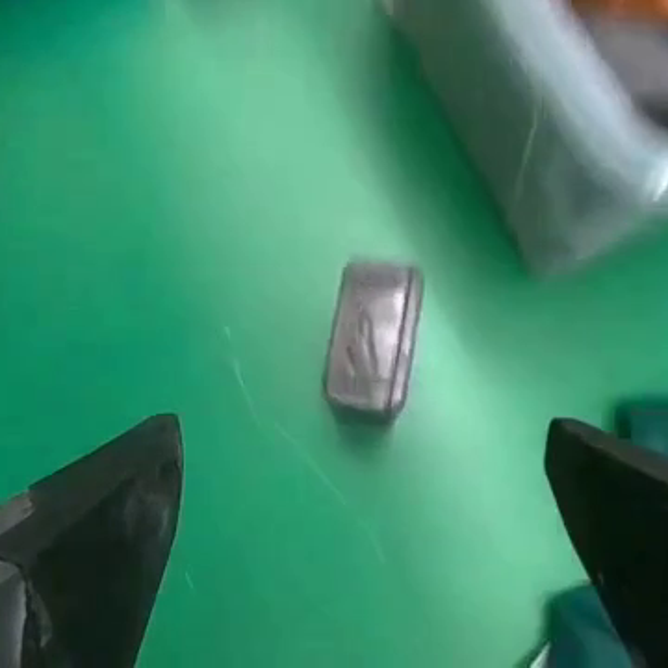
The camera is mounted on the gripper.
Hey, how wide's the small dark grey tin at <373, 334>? 3.1 cm
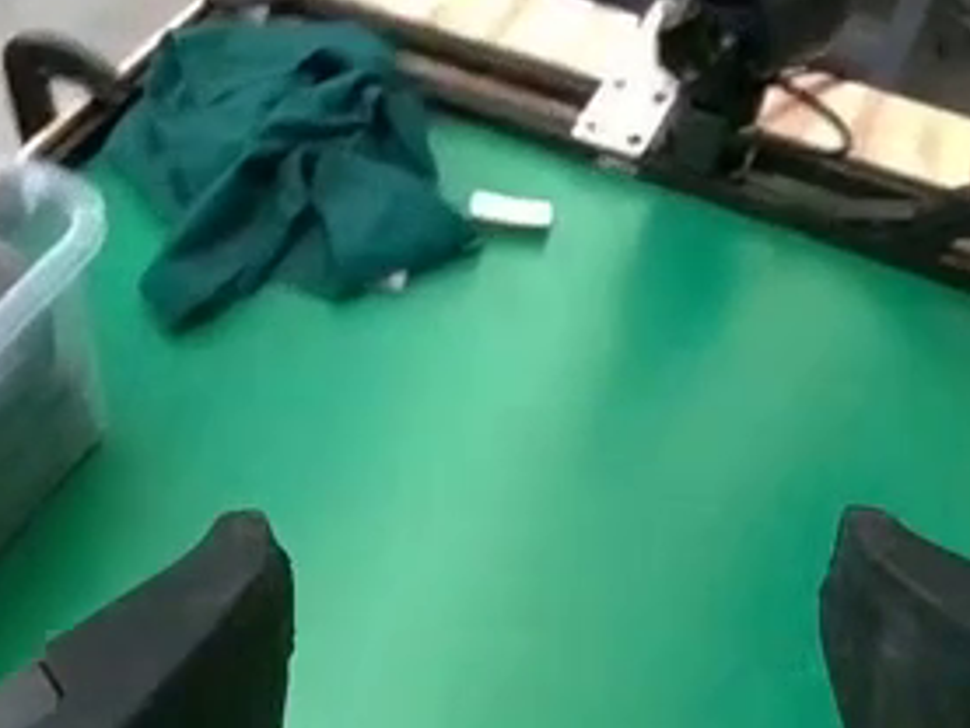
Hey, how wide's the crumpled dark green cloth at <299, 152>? 18.8 cm
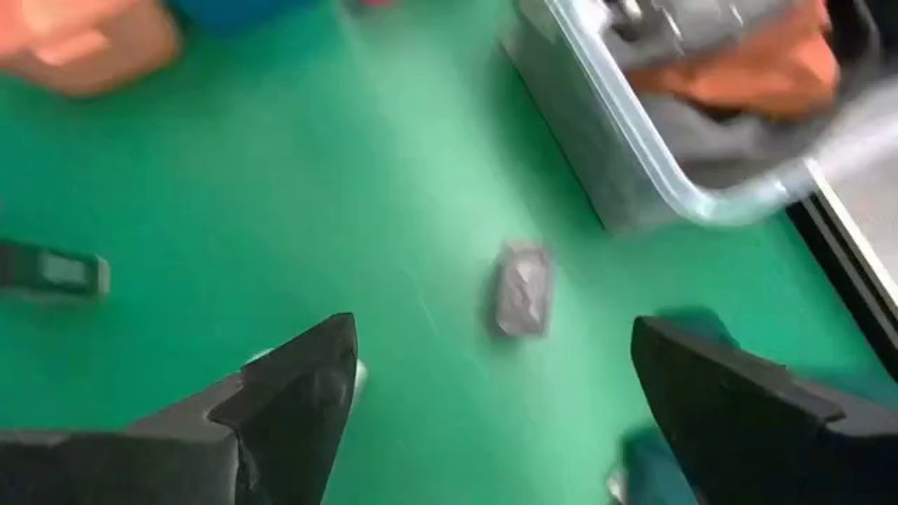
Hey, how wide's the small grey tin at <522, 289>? 3.6 cm
